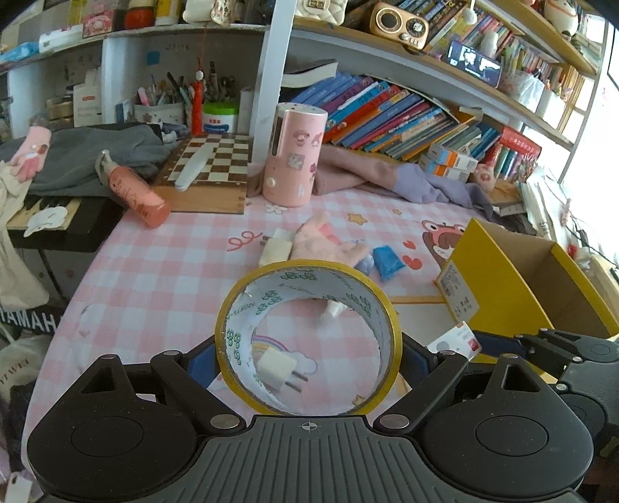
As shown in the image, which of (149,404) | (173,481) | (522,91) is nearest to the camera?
(173,481)

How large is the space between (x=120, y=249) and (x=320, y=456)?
375mm

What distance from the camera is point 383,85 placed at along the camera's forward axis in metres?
0.568

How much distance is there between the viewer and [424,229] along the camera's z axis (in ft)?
1.700

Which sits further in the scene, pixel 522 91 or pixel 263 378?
pixel 522 91

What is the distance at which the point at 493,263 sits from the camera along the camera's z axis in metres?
0.286

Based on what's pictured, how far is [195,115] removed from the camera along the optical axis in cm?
49.8

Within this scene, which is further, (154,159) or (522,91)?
(522,91)

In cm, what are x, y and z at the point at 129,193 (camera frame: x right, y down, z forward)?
(-25.3, -10.2, 33.5)

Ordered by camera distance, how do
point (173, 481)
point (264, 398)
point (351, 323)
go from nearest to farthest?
point (173, 481) < point (264, 398) < point (351, 323)

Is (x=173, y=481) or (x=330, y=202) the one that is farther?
(x=330, y=202)

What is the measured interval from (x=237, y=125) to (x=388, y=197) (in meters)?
0.382

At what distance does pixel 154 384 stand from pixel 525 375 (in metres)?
0.124

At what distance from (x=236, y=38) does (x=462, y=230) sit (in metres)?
0.767

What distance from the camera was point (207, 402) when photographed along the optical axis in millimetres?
66

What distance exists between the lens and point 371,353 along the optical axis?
0.944 ft

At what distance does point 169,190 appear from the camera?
0.370 meters

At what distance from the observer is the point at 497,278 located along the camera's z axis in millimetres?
277

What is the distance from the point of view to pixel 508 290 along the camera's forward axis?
10.20 inches

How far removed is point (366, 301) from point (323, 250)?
0.208m

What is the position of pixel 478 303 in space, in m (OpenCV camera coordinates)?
(0.201, 0.044, 0.305)

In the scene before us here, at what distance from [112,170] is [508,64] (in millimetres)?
896

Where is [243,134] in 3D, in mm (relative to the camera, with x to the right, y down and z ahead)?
(-155, -302, 597)
